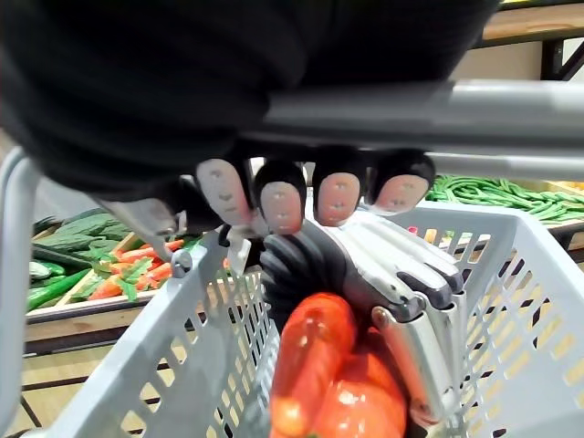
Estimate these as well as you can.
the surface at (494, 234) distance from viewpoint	10.1 in
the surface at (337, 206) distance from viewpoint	3.3 in
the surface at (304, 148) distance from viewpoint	2.9 in
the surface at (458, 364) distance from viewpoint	5.8 in
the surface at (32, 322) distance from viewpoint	21.5 in
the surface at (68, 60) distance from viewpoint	1.7 in
